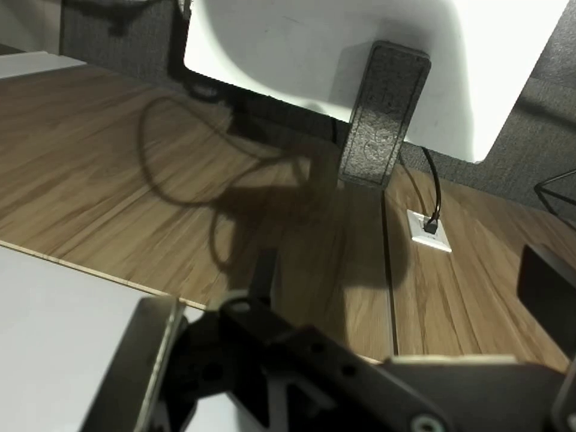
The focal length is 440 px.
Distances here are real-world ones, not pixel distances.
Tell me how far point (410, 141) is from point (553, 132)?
1.08 metres

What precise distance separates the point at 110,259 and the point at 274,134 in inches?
29.40

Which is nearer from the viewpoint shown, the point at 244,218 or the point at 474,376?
the point at 474,376

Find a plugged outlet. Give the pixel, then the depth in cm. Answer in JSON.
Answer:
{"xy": [429, 230], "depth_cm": 91.0}

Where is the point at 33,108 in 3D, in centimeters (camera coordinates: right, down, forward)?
(-52.4, -22.3, 95.8)

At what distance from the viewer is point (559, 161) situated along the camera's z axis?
1.26 meters

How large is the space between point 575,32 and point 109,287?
56.3 centimetres

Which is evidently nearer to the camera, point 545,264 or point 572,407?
point 572,407

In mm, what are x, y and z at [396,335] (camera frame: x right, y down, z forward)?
(146, 161, 585)

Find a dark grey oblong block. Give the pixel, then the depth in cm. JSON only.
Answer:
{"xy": [381, 114], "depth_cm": 39.3}

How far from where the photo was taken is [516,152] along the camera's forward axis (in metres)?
1.28

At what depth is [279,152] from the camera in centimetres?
112.1

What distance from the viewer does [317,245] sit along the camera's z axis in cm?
74.8

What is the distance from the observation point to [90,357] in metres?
0.45

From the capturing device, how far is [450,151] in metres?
0.40

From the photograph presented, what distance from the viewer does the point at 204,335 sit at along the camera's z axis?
114 mm

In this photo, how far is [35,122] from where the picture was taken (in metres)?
0.90

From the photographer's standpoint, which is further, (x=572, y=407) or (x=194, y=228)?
(x=194, y=228)

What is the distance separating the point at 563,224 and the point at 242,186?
0.99m

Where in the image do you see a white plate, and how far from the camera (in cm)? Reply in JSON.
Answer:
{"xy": [276, 36], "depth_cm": 39.3}
